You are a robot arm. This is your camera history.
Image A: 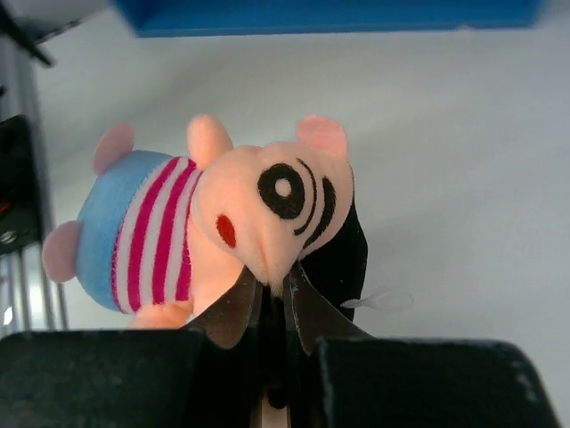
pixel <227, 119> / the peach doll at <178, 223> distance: 11.8 inches.
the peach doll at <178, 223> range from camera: 6.3 inches.
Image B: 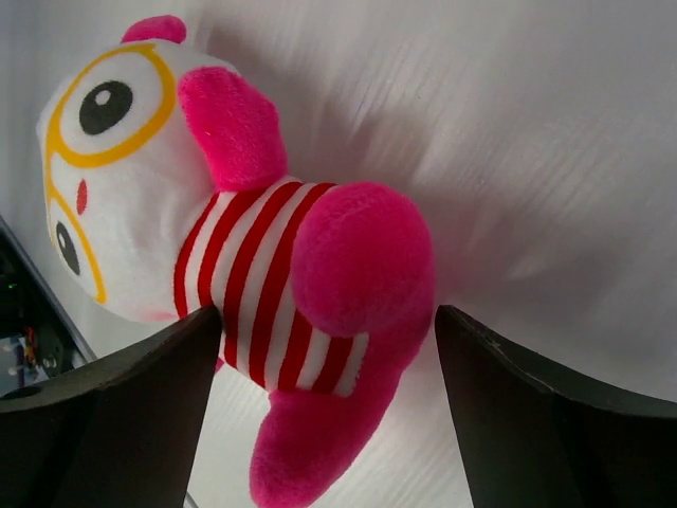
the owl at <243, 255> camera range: 5.1 inches.
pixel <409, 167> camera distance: 6.0 inches.
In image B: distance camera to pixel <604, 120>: 4.5 inches.
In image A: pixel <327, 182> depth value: 5.2 inches.
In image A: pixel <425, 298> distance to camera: 12.9 inches.
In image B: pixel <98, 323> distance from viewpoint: 13.9 inches.
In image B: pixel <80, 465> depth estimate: 2.7 inches.
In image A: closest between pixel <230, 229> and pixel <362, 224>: Pixel <230, 229>.
